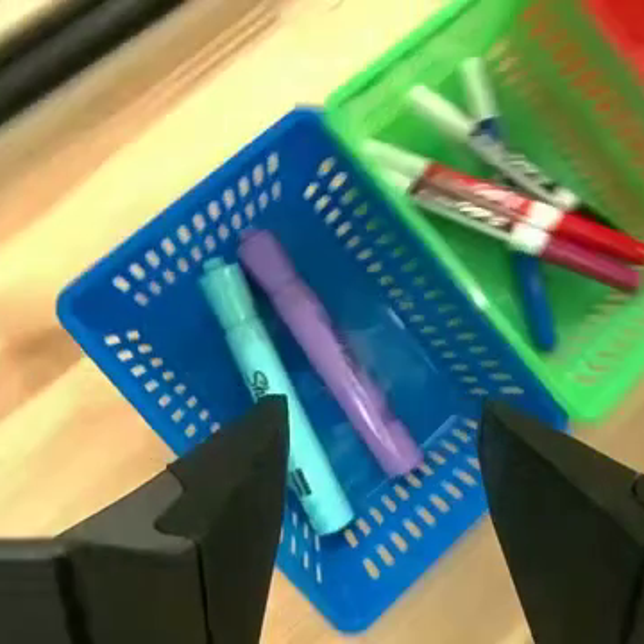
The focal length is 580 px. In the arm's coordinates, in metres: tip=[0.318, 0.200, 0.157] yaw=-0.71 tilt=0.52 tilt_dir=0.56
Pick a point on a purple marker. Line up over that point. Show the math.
Purple marker: at (330, 349)
Going straight down, the gripper lands at: (310, 419)
Gap right in the picture ≈ 0.006 m
Gap up in the picture ≈ 0.029 m
Picture right, in the arm's axes = (cos(yaw), sin(yaw)) = (cos(-0.71), sin(-0.71)) = (0.758, -0.652)
Picture up, in the arm's axes = (-sin(yaw), cos(yaw)) = (0.652, 0.758)
Move = gap right × picture right + gap up × picture up = 0.006 × (0.758, -0.652) + 0.029 × (0.652, 0.758) = (0.023, 0.018) m
Goal = tip + move = (0.318, 0.200) + (0.023, 0.018) = (0.341, 0.218) m
Length of the move = √(0.023² + 0.018²) = 0.029 m
Lined up before the move (within 0.02 m)? 0.029 ≥ 0.02, so no
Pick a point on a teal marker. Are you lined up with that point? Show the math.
Teal marker: at (265, 374)
Going straight down, the gripper lands at: (310, 419)
Gap right in the picture ≈ -0.021 m
Gap up in the picture ≈ 0.018 m
Picture right, in the arm's axes = (cos(yaw), sin(yaw)) = (cos(-0.71), sin(-0.71)) = (0.758, -0.652)
Picture up, in the arm's axes = (-sin(yaw), cos(yaw)) = (0.652, 0.758)
Move = gap right × picture right + gap up × picture up = -0.021 × (0.758, -0.652) + 0.018 × (0.652, 0.758) = (-0.004, 0.027) m
Goal = tip + move = (0.318, 0.200) + (-0.004, 0.027) = (0.314, 0.227) m
Length of the move = √((-0.004)² + 0.027²) = 0.027 m
Lined up (within 0.02 m)? 0.027 ≥ 0.02, so no
